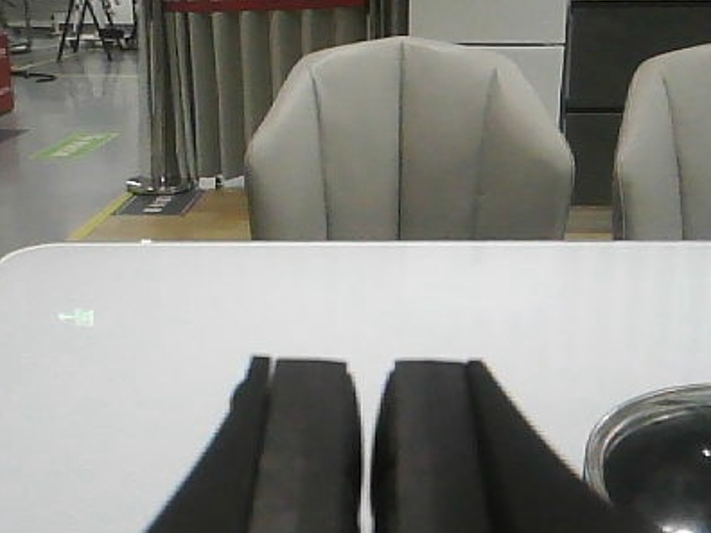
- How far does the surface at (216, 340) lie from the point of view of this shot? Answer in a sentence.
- The surface at (216, 340) lies at roughly 679 mm from the camera.
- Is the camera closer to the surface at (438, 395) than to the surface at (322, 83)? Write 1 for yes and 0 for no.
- 1
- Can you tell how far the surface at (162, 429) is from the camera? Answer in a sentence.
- From the lens, the surface at (162, 429) is about 549 mm away.
